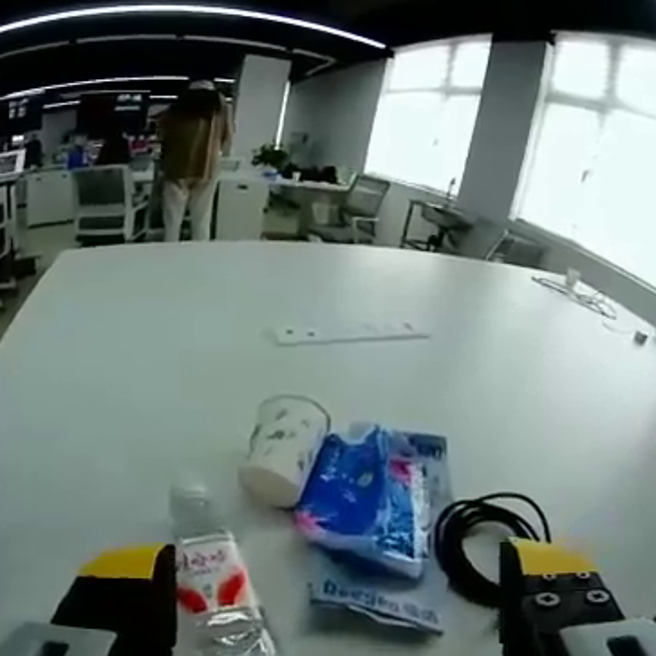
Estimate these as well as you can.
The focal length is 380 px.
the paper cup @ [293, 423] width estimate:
5.3 centimetres
